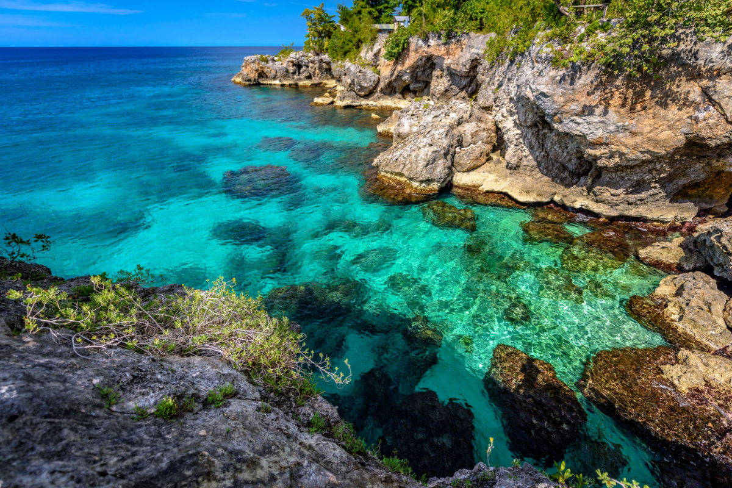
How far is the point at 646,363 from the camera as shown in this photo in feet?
30.2

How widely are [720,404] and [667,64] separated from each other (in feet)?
37.8

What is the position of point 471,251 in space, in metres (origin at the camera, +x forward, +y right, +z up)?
(14.61, 4.90, -0.32)

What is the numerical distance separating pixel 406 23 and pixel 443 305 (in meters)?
35.7

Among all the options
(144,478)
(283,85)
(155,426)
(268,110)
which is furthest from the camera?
(283,85)

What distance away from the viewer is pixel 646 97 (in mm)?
12422

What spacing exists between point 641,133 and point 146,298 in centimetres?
1813

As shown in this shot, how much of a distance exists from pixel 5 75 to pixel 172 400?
381 feet

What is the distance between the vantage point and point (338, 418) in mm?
6039

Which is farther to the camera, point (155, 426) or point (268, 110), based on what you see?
point (268, 110)

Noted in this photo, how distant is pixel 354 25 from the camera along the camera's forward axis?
44125mm

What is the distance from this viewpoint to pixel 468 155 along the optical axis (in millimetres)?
19734

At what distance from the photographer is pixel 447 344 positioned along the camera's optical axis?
34.1 feet

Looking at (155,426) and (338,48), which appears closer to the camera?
(155,426)

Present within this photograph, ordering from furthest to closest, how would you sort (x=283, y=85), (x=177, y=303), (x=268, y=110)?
1. (x=283, y=85)
2. (x=268, y=110)
3. (x=177, y=303)

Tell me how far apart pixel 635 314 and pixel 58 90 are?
79.8 metres

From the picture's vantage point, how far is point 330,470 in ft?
15.0

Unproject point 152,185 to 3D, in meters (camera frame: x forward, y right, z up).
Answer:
(20.88, -14.09, 3.85)

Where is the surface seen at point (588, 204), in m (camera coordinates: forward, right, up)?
(16.03, 11.29, 2.00)

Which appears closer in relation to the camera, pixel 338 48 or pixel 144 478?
pixel 144 478

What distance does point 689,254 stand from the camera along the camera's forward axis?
41.1 ft

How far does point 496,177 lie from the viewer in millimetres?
18984

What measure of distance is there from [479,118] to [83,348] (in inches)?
867
